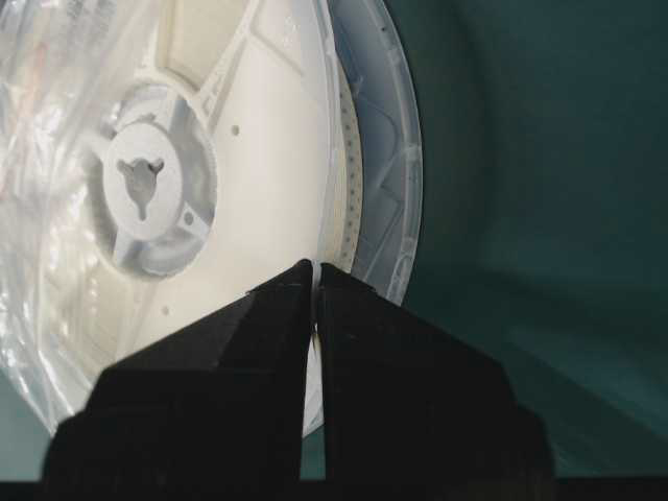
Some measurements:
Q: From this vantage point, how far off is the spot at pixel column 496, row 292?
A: Maybe 15.0 cm.
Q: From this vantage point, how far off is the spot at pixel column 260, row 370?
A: Maybe 9.4 cm.
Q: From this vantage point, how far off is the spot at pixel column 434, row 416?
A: Maybe 7.6 cm.
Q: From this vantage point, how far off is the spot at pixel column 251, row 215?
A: Maybe 18.7 cm.
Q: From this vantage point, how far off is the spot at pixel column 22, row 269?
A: Maybe 25.2 cm.
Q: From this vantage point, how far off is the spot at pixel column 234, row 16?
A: Maybe 17.9 cm.
